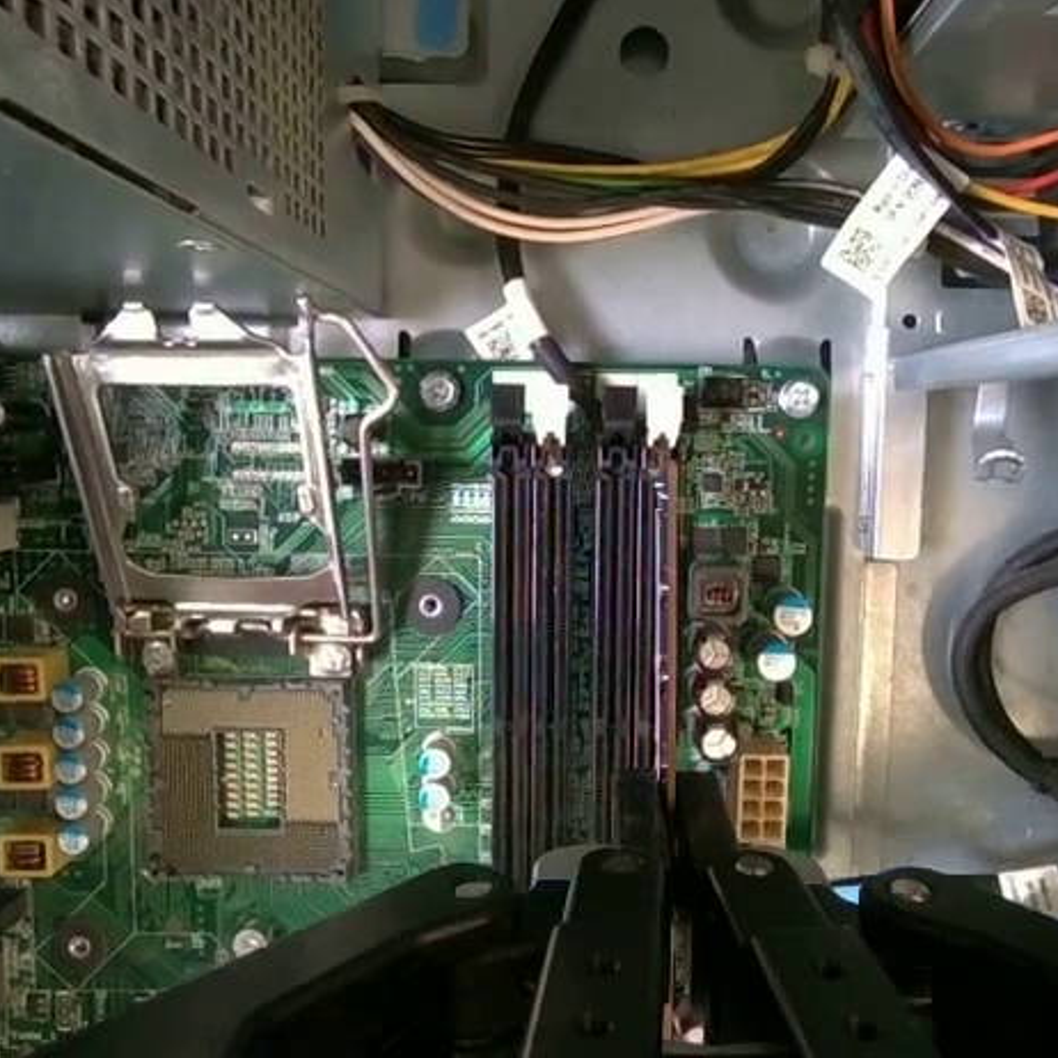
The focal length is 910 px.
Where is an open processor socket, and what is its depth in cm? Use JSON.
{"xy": [248, 770], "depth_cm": 18.8}
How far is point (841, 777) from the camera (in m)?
0.203
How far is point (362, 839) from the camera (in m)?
0.191
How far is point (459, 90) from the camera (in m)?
0.185
